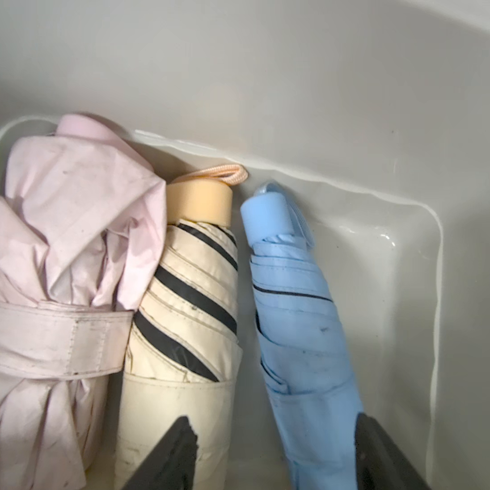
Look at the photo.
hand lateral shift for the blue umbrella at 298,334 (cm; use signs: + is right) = 1
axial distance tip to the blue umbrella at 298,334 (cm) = 7
